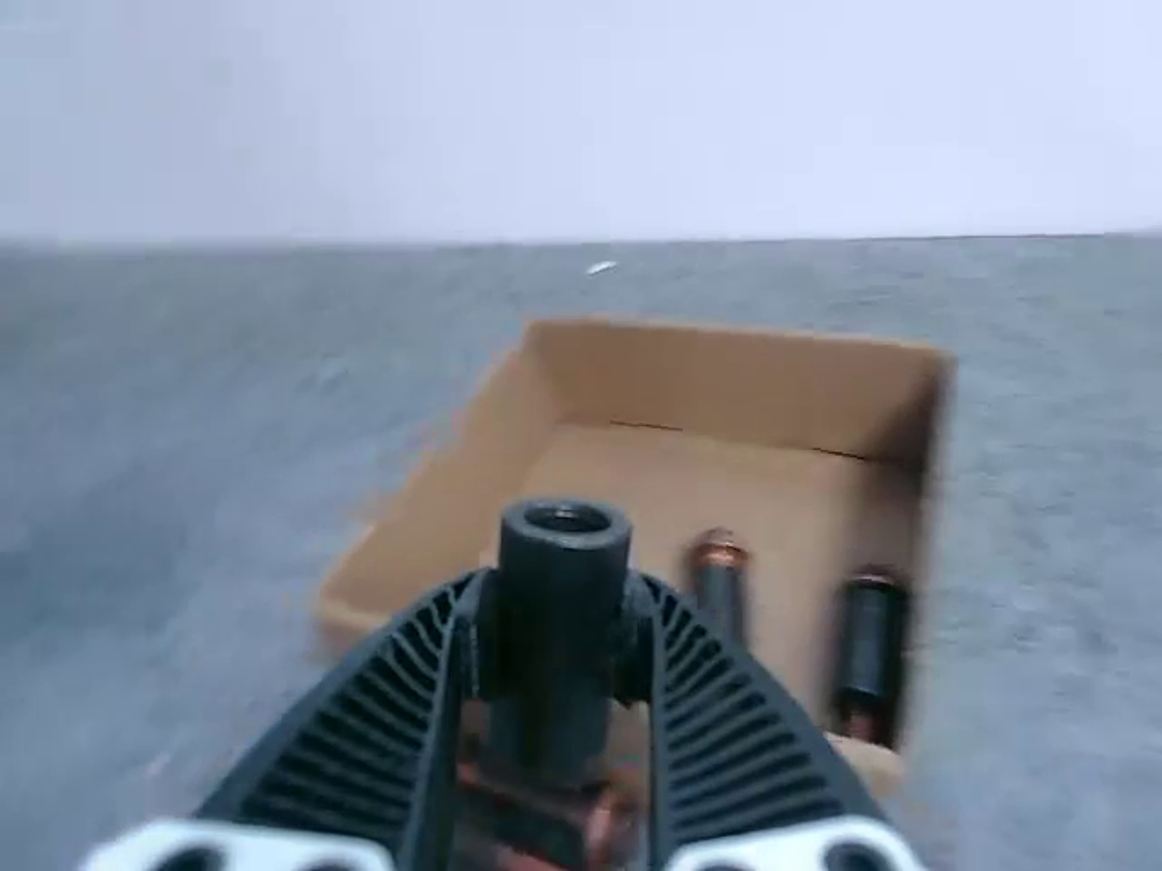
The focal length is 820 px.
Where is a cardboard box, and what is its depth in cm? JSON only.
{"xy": [785, 440], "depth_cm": 31.0}
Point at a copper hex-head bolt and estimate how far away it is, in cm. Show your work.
Location: (716, 561)
Edge pixels: (690, 586), (744, 587)
Size in the image = √((744 − 690)² + (587 − 586)²) = 54 px
Actual size ≈ 1.7 cm
Depth = focal length × actual size ÷ size in the image = 820 × 1.7 ÷ 54 = 25.8 cm
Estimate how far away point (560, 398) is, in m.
0.340
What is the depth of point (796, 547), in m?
0.276
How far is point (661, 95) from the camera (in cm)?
42.0
